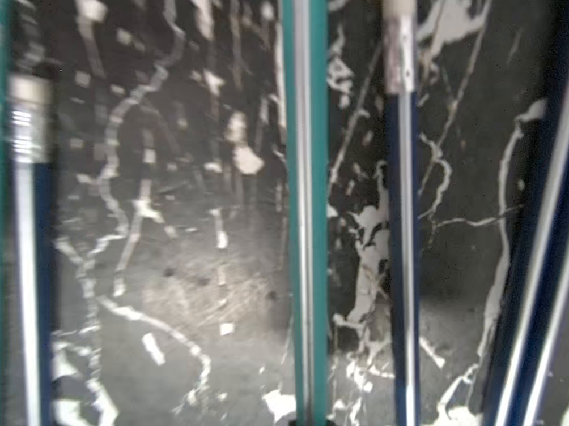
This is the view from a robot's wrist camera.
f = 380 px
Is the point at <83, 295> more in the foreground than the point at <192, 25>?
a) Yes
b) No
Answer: b
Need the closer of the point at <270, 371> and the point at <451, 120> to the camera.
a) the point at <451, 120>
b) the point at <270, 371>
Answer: a
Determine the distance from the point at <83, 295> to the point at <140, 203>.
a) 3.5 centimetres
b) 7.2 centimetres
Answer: a
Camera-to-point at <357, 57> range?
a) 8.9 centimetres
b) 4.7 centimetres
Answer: a
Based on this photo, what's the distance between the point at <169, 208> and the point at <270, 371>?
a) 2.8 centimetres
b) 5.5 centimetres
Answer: b
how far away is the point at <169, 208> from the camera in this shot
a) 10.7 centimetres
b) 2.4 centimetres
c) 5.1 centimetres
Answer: a
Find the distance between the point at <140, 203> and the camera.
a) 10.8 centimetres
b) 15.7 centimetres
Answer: a
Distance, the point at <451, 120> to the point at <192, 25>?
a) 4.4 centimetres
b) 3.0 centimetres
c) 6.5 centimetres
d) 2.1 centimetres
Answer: c
